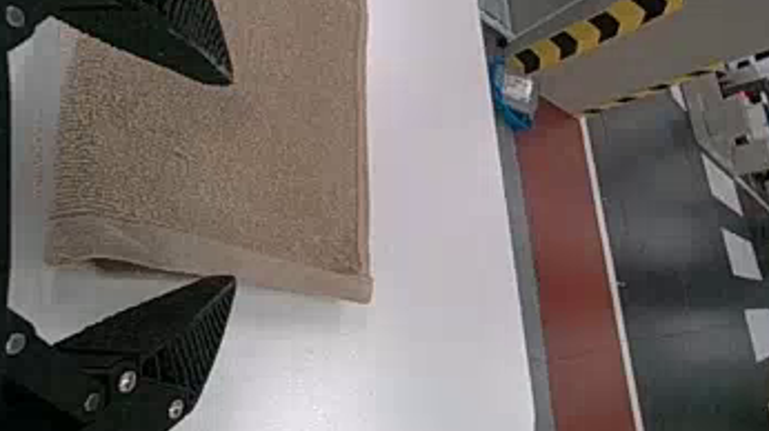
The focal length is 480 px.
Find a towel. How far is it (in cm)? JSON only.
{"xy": [212, 174], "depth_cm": 23.8}
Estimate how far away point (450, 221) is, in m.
0.383
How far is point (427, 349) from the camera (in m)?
0.329
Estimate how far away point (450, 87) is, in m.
0.433
